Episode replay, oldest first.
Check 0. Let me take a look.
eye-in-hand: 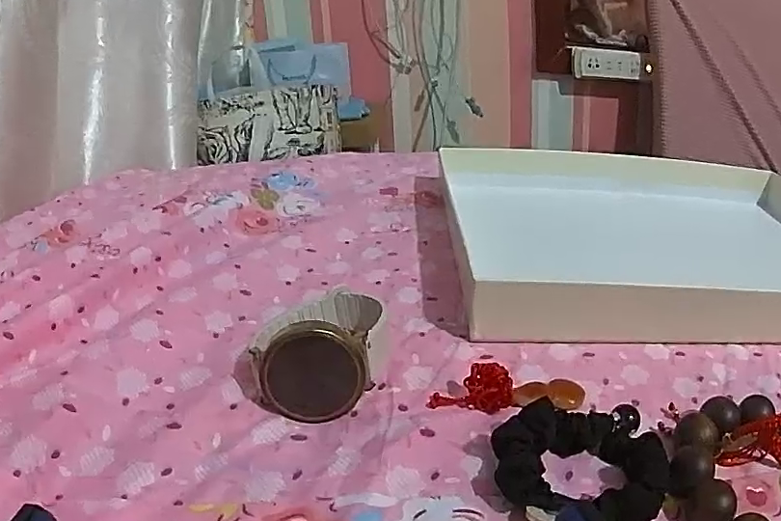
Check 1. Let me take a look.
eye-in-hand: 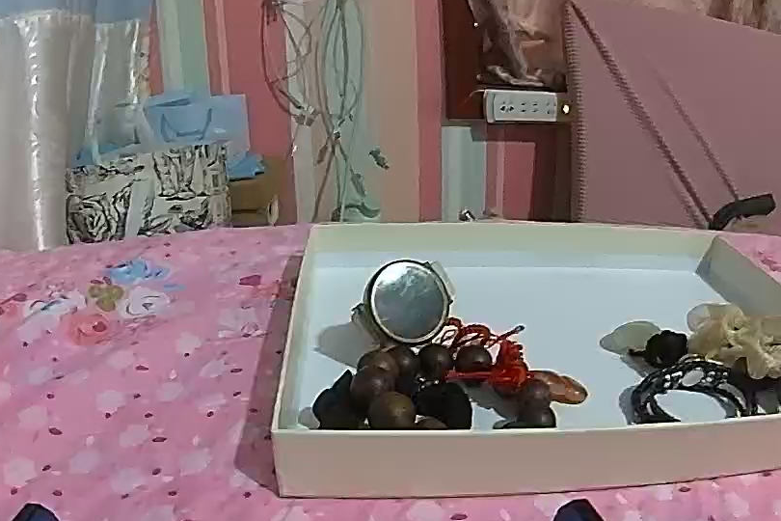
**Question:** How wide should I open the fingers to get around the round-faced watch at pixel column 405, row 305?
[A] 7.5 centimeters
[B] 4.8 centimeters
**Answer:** [B]

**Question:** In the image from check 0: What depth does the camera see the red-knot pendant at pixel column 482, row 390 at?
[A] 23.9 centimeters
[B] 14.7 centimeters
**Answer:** [A]

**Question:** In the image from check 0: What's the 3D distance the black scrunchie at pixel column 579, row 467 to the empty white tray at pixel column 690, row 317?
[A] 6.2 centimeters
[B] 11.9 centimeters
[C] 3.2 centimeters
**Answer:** [B]

